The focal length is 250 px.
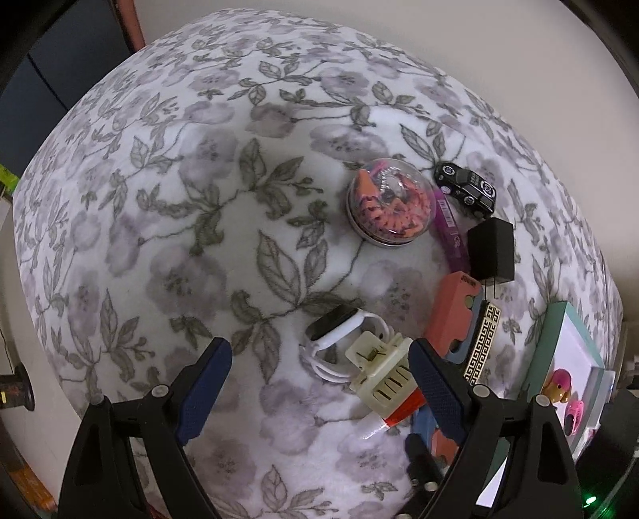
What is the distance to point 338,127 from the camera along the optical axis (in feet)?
0.705

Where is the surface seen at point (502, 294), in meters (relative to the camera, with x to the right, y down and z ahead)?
(0.183, 0.020, 0.193)

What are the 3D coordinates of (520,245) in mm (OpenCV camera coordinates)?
(228, -32, 206)

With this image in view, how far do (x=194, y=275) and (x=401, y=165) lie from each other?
188mm

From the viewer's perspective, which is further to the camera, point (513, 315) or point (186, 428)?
point (513, 315)

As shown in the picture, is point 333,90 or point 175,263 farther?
point 333,90

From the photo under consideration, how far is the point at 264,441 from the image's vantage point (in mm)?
155

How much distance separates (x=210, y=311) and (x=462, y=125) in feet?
1.164

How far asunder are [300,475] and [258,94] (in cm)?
38.1

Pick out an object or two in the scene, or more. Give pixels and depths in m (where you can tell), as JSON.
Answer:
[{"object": "black charger", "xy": [491, 251], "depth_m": 0.163}, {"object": "floral cloth", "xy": [199, 240], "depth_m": 0.182}, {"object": "black toy car", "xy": [465, 187], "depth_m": 0.190}, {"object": "white smartwatch", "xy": [339, 327], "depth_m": 0.146}, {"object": "clear dome", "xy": [389, 201]}]

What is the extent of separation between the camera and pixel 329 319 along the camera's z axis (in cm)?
17.1

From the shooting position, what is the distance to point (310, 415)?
163mm

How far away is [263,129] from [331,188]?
0.316ft

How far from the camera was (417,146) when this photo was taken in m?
0.219

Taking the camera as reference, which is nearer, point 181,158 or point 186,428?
point 186,428

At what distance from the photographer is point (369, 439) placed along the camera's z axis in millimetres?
161

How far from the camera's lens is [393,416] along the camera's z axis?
146 millimetres

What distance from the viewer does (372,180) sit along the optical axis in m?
0.172
